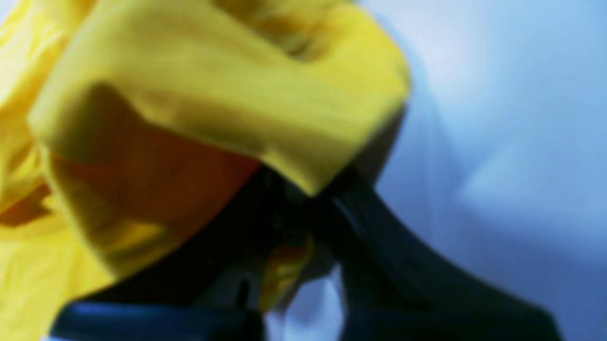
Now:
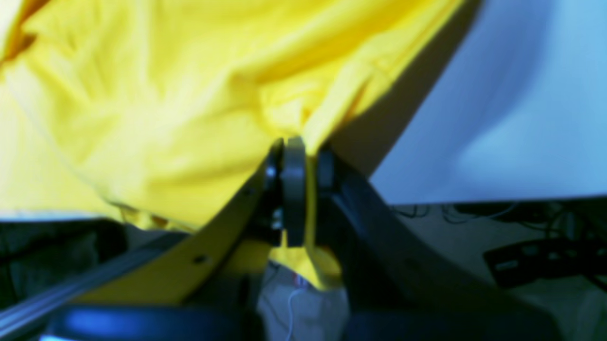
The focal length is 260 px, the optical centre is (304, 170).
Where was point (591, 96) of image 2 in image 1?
out of view
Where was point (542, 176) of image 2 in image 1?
out of view
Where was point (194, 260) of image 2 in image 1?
on the gripper
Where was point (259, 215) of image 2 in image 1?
on the gripper
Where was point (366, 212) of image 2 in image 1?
on the gripper
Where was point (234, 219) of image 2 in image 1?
on the gripper
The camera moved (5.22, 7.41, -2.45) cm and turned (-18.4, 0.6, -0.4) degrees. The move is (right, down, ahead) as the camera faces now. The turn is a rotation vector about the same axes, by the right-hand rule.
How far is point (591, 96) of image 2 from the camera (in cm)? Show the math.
In image 1: out of view, so can't triangulate
Depth ≈ 10.6 cm
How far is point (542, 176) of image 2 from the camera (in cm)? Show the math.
In image 1: out of view, so can't triangulate
Depth ≈ 11.6 cm
